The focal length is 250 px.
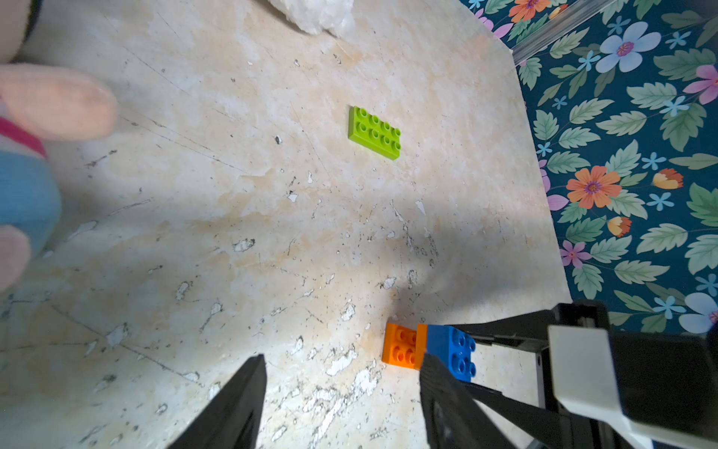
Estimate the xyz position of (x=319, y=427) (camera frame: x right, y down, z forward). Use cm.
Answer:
(-1.9, 13.6, 18.1)

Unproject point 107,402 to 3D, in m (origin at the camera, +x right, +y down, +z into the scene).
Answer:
(-0.119, 0.082, 0.124)

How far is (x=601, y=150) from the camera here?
55.4 centimetres

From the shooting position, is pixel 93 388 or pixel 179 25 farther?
pixel 179 25

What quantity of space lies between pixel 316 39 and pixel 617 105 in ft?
2.21

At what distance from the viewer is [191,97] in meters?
0.17

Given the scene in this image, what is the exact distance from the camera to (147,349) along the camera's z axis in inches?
5.38

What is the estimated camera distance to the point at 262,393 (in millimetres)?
90

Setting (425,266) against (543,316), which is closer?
(543,316)

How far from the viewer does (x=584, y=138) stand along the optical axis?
1.889ft

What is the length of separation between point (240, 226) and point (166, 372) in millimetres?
88

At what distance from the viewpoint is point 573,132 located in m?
0.59

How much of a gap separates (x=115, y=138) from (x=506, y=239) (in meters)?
0.48

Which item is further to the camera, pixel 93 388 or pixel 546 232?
pixel 546 232

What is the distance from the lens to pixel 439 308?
11.06 inches

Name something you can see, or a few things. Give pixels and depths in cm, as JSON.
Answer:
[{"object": "lime-green oblong brick", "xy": [375, 132], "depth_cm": 25.9}]

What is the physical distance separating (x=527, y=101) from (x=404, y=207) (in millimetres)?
638

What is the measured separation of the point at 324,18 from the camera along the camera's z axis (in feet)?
0.69
